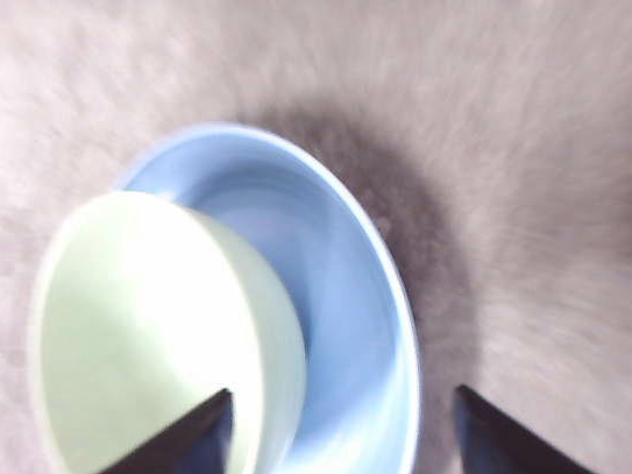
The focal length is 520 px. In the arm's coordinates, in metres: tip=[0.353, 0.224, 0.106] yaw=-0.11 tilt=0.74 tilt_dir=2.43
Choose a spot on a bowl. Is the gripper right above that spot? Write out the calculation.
Bowl: pixel (160, 311)
Going straight down, the gripper lands at: (474, 367)
Error right in the image ≈ -0.148 m
Error up in the image ≈ 0.015 m
Image right, in the arm's axes = (cos(yaw), sin(yaw)) = (cos(-0.11), sin(-0.11)) = (0.994, -0.110)
Image up, in the arm's axes = (-sin(yaw), cos(yaw)) = (0.110, 0.994)
Move = error right × image right + error up × image up = -0.148 × (0.994, -0.110) + 0.015 × (0.110, 0.994) = (-0.145, 0.031) m
Target = tip + move = (0.353, 0.224) + (-0.145, 0.031) = (0.208, 0.255) m
Distance to move = √((-0.145)² + 0.031²) = 0.148 m
Lined up (within 0.02 m)? 0.148 ≥ 0.02, so no
